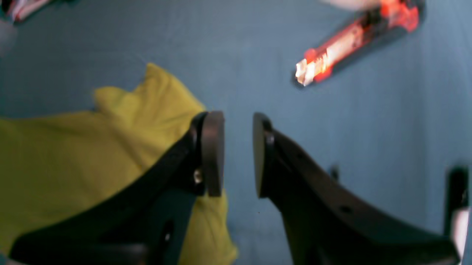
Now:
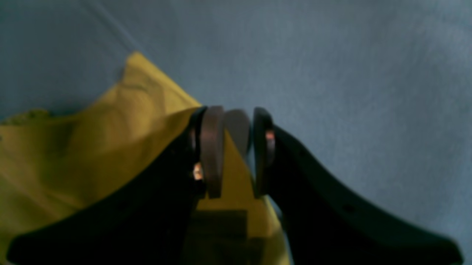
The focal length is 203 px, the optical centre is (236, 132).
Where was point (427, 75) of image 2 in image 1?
[270, 53]
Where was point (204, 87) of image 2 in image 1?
[181, 75]
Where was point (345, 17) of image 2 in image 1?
[235, 40]
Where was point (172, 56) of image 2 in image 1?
[167, 66]
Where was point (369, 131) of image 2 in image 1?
[250, 78]
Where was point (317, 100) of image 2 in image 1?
[228, 70]
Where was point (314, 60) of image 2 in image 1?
[225, 57]
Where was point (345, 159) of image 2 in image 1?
[242, 91]
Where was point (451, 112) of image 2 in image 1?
[282, 65]
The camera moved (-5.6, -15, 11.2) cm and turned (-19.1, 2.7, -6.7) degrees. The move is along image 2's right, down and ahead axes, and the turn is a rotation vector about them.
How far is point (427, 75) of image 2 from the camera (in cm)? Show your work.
Match in image 1: (270, 53)
Lens distortion: small
With the camera's turn undone = (270, 53) rotated by (19.1, -2.7, 6.7) degrees = (282, -34)
Parallax in x = 282 - 427 = -145 px
Pixels from centre = 282 - 236 = 46 px
Depth = (focal length * move right - pixels from centre * move ahead) / parallax = (203 * (-5.6) - 46 * 11.2) / (-145) = (-1136.8 - 515.2) / (-145) = -1652 / (-145) = 11.4 cm
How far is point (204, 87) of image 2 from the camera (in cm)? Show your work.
Match in image 1: (181, 75)
Lens distortion: small
With the camera's turn undone = (181, 75) rotated by (19.1, -2.7, 6.7) degrees = (172, -19)
Parallax in y = -19 - 87 = -106 px
Pixels from centre = -19 - 132 = -151 px
Depth = (focal length * move down - pixels from centre * move ahead) / parallax = (203 * (-15) - (-151) * 11.2) / (-106) = (-3045 - (-1691.2)) / (-106) = -1353.8 / (-106) = 12.8 cm
